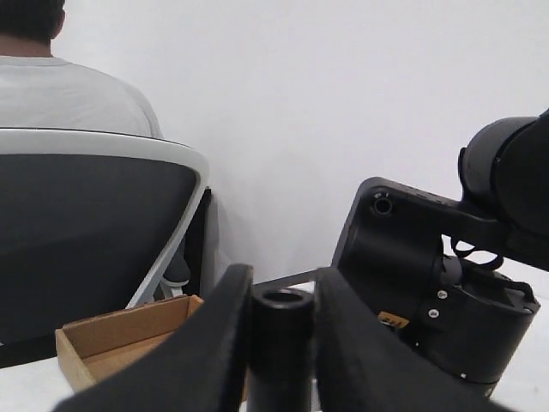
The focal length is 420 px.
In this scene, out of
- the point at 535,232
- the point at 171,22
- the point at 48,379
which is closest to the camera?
the point at 535,232

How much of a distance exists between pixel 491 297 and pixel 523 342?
1.305 ft

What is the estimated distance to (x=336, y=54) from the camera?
93.3cm

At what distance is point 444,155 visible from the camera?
790 mm

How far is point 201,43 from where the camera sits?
1.324m

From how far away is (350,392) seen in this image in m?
0.071

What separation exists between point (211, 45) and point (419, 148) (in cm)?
74.9

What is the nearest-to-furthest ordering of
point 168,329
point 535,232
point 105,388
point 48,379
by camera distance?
1. point 105,388
2. point 535,232
3. point 48,379
4. point 168,329

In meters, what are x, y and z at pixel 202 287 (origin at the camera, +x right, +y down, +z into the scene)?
(-0.257, 0.354, 1.508)

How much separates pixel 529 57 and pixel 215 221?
3.296 ft

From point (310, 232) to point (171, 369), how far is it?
103.3 cm

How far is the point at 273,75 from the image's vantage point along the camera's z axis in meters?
1.107

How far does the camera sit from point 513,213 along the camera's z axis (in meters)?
0.209

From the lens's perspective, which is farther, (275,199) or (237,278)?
(275,199)

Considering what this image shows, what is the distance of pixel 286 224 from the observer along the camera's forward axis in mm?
1151

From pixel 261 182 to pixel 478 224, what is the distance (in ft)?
3.297

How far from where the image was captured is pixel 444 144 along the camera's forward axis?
0.785m

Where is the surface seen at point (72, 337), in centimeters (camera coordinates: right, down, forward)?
(-21.2, 15.7, 44.7)

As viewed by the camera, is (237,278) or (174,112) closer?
(237,278)

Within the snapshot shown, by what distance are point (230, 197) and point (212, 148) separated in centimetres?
17.3

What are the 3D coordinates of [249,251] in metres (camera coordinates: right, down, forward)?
(-0.080, 0.194, 1.292)

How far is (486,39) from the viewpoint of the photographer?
0.689 metres

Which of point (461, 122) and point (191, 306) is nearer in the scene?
point (191, 306)
